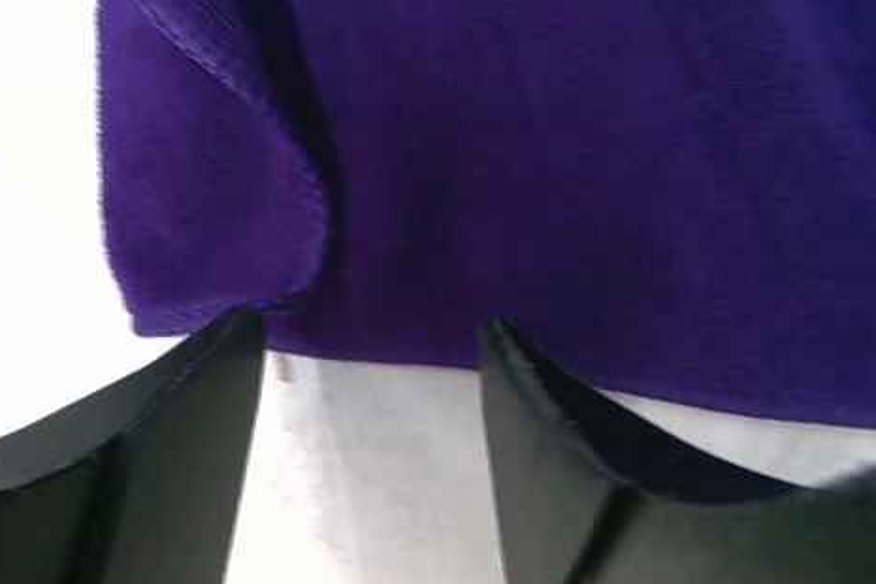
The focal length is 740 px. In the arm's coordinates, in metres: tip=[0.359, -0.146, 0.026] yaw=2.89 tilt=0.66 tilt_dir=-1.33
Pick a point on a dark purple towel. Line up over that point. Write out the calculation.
Dark purple towel: at (620, 70)
Where the gripper would land: (378, 323)
Error right in the picture ≈ 0.043 m
Error up in the picture ≈ 0.052 m
Picture right, in the arm's axes = (cos(yaw), sin(yaw)) = (cos(2.89), sin(2.89)) = (-0.969, 0.249)
Picture up, in the arm's axes = (-sin(yaw), cos(yaw)) = (-0.249, -0.969)
Move = error right * picture right + error up * picture up = 0.043 * (-0.969, 0.249) + 0.052 * (-0.249, -0.969) = (-0.055, -0.040) m
New position = tip + move = (0.359, -0.146) + (-0.055, -0.040) = (0.304, -0.186) m
Distance to move = sqrt((-0.055)^2 + (-0.040)^2) = 0.068 m
Lined up before moving (within 0.02 m)? 0.068 >= 0.02, so no
